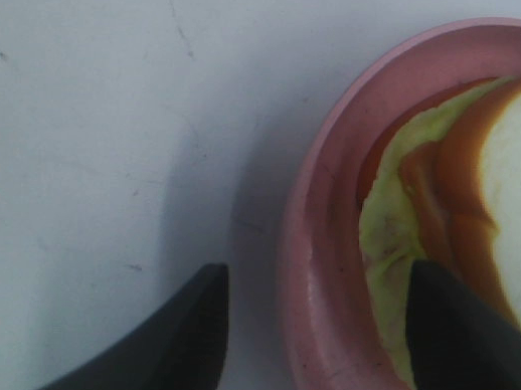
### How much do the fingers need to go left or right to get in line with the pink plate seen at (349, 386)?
12 millimetres right

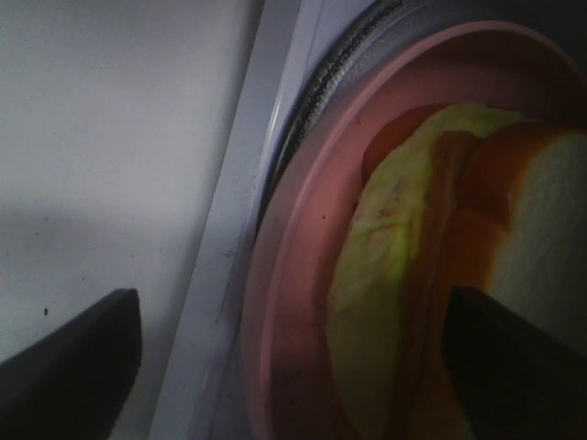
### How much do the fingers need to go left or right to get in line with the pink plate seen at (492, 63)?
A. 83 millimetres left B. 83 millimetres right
B. 83 millimetres right

